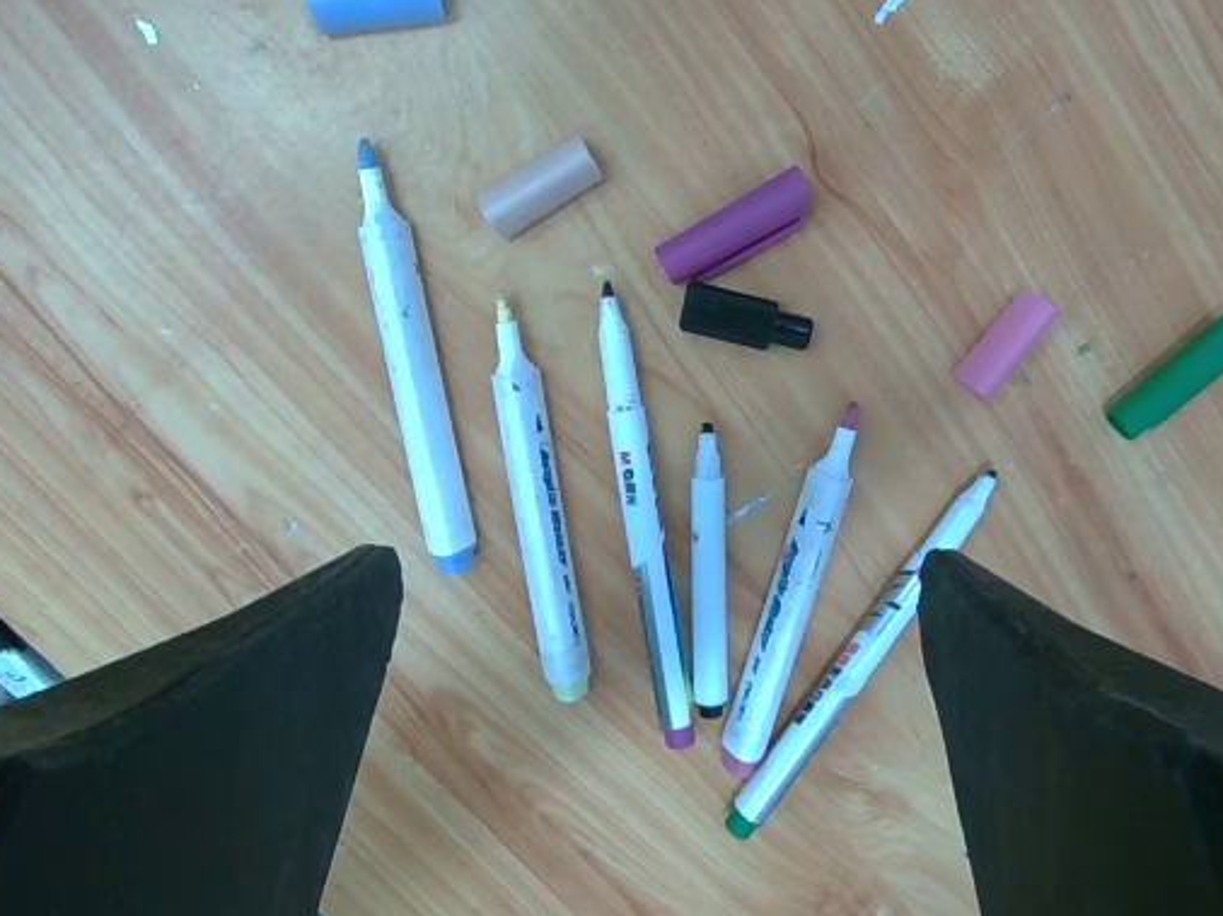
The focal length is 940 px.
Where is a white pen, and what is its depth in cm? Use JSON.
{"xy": [400, 303], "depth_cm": 23.3}
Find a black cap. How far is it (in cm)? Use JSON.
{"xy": [728, 315], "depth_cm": 23.9}
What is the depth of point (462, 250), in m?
0.24
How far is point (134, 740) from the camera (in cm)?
8.0
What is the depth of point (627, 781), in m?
0.28
